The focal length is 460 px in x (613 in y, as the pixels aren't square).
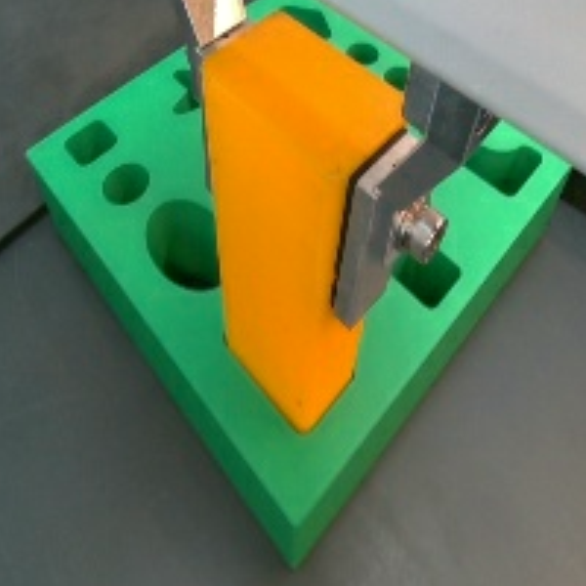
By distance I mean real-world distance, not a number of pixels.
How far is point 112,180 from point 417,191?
20.9 cm

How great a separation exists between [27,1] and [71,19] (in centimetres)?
2.9

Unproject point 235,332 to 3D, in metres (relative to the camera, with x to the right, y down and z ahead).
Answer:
(-0.024, 0.013, 0.191)

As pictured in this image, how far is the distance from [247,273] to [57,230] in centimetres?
21.0

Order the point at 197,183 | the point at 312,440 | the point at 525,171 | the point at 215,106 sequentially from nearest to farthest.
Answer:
the point at 215,106
the point at 312,440
the point at 197,183
the point at 525,171

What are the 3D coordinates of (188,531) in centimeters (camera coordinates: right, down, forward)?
(-5.0, 8.6, 21.4)

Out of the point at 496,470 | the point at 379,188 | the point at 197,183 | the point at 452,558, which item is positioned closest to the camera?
the point at 379,188

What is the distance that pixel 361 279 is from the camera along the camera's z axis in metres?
0.129

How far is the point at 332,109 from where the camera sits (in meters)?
0.122

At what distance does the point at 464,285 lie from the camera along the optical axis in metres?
0.229

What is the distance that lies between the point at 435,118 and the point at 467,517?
0.564 ft

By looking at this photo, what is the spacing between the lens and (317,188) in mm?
116

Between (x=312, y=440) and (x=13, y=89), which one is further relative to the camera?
(x=13, y=89)

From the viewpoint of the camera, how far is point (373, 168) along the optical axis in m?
0.115

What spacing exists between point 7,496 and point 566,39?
0.851ft

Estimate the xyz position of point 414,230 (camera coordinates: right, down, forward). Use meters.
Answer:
(0.030, -0.012, 0.119)

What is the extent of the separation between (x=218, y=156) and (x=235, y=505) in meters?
0.135

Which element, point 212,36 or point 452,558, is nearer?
point 212,36

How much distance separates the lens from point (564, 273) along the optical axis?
0.977 feet

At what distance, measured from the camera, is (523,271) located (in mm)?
298

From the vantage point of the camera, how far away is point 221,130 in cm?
13.6

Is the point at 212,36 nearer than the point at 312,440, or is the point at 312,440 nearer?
the point at 212,36

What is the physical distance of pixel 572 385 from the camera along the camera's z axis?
0.850 feet
